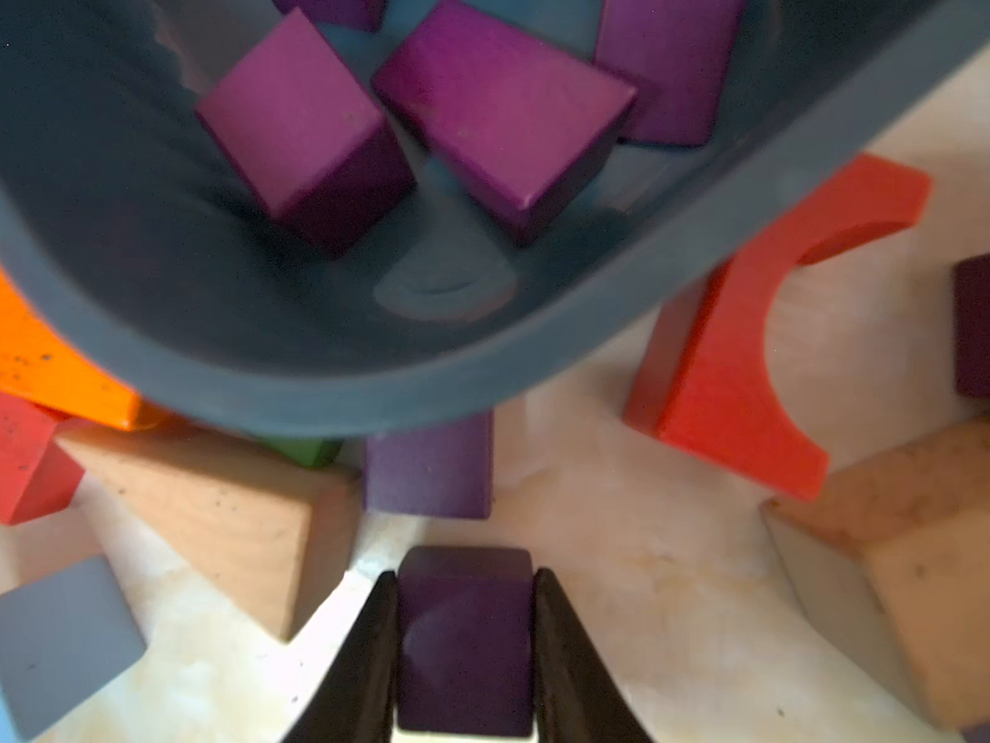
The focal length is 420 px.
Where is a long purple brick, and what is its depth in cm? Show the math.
Location: (299, 127)
Edges: (250, 186), (366, 92)
Size in pixels = sqrt((366 - 250)^2 + (186 - 92)^2) = 149 px
Physical size: about 2.9 cm
Distance from the camera = focal length * physical size / size in pixels = 420 * 2.9 / 149 = 8.2 cm
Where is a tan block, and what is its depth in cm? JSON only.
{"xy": [917, 550], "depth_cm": 6.8}
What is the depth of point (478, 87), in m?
0.094
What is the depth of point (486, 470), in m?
0.090
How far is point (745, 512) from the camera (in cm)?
9.8
